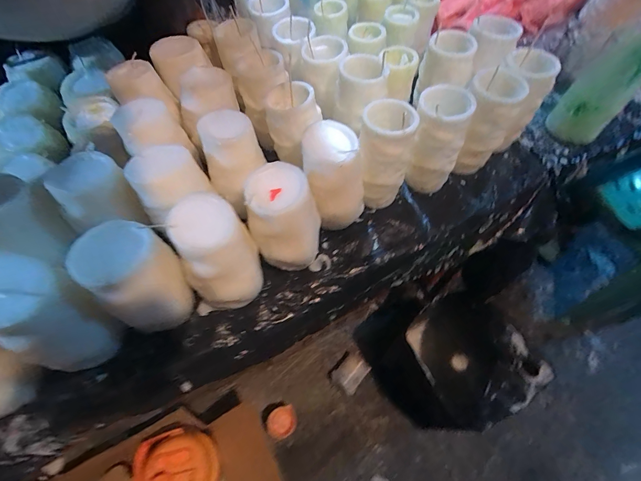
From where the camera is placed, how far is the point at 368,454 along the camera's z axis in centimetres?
83.3

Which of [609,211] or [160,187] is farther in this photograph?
[609,211]

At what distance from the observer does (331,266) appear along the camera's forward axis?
1.174 feet

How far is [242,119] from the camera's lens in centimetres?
33.1

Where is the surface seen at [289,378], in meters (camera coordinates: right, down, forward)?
(-0.092, 0.413, 0.940)

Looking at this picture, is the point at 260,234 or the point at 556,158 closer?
the point at 260,234

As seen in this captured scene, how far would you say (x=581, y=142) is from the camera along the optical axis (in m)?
0.453

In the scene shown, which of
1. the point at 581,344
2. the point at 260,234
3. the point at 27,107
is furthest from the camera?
the point at 581,344

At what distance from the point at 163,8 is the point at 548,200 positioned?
67.2cm

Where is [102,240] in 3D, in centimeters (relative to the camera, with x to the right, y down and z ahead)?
(-17.6, 0.0, 25.4)

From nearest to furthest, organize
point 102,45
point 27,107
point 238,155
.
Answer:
point 238,155 < point 27,107 < point 102,45

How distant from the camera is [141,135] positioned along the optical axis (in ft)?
1.078

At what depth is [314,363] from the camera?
36.98 inches

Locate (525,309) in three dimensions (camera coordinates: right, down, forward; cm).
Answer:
(71.3, 24.0, 109.7)

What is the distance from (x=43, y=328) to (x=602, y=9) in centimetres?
89.1

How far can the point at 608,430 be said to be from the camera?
90.4cm

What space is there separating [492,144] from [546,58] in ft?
0.398

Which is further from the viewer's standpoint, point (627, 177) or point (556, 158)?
point (627, 177)

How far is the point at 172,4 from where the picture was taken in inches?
20.13

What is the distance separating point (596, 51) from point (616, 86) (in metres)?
0.085

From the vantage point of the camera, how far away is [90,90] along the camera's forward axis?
43.5 centimetres

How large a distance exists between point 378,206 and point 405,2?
298 mm

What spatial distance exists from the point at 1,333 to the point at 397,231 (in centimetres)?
36.0
